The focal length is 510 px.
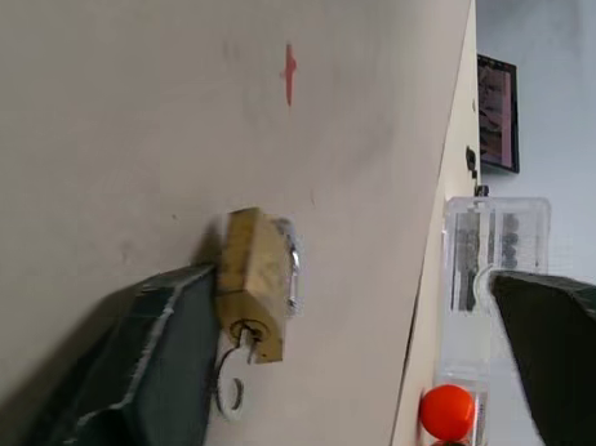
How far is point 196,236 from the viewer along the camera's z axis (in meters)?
0.108

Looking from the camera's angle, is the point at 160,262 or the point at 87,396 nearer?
the point at 87,396

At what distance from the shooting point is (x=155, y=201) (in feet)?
0.318

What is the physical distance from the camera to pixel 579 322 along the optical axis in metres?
0.072

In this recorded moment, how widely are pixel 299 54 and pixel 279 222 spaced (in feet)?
0.189

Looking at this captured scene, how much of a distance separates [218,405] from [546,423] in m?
0.065

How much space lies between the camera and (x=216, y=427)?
10.8 centimetres

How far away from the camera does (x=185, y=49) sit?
0.338 ft

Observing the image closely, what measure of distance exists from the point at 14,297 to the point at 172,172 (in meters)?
0.039

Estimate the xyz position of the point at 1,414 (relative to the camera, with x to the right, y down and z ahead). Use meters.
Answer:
(-0.041, 0.026, 0.069)

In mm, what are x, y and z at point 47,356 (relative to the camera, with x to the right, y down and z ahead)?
(-37, 20, 75)

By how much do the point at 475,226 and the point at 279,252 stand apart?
1.245 ft

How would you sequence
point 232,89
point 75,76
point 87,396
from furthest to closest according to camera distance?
point 232,89, point 75,76, point 87,396

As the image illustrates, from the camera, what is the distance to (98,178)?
3.34 inches

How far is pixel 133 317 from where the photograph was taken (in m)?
0.072

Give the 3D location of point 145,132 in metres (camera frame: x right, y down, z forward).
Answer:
(-0.027, -0.016, 0.094)

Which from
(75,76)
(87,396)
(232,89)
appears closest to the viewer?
(87,396)

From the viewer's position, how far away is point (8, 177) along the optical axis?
7.2 cm

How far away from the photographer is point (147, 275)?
9.6 centimetres

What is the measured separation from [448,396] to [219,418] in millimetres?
286

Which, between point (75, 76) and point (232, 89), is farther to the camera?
point (232, 89)

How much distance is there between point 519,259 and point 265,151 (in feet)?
1.195

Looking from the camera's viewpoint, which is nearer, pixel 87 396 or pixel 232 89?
pixel 87 396
